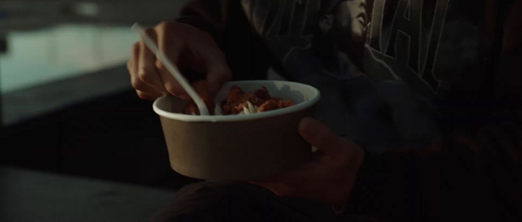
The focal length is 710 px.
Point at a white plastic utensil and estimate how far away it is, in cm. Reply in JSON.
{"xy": [171, 69], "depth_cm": 65.2}
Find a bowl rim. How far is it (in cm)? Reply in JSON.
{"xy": [241, 117], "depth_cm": 61.3}
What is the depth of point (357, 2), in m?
0.85
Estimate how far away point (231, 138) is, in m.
0.63
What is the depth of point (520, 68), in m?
0.78
